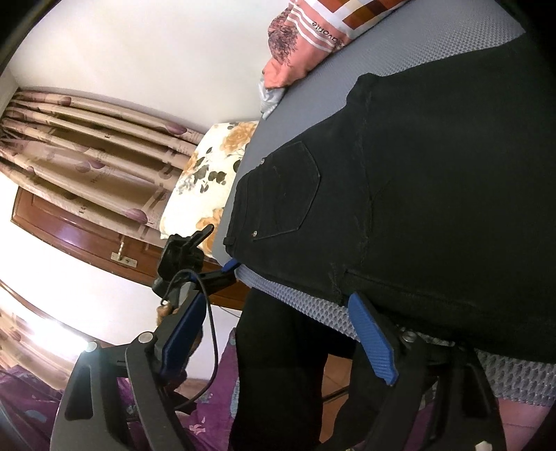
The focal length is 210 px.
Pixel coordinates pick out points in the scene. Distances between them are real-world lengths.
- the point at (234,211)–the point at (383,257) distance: 29.9 centimeters
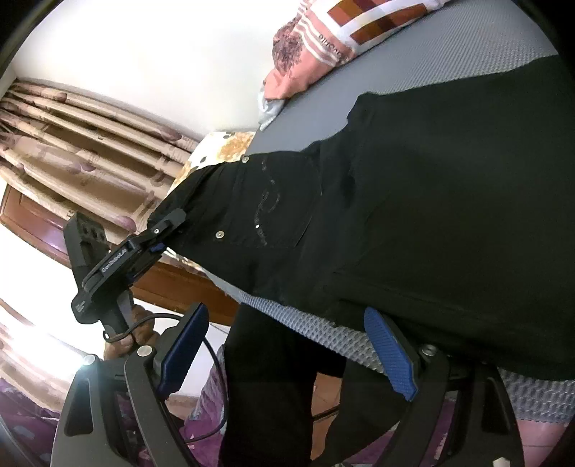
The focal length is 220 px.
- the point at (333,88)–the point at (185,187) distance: 33.0 centimeters
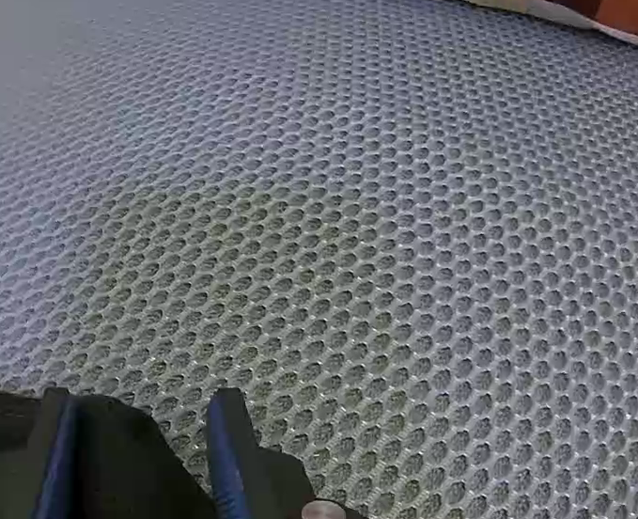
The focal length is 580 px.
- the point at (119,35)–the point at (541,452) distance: 23.3 centimeters
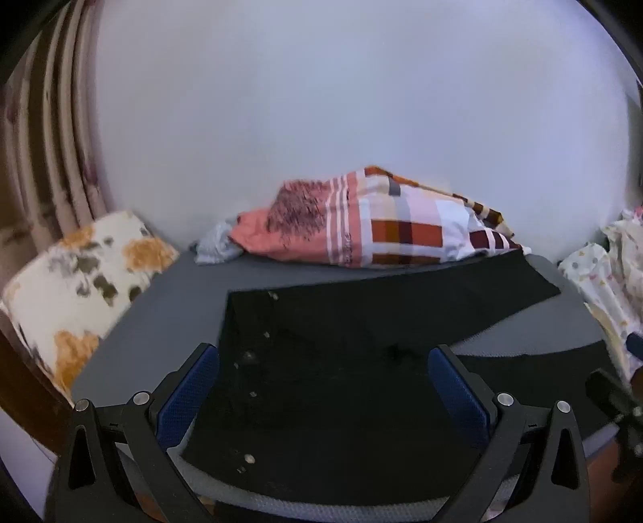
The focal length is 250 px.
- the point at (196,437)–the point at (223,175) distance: 67.6 centimeters
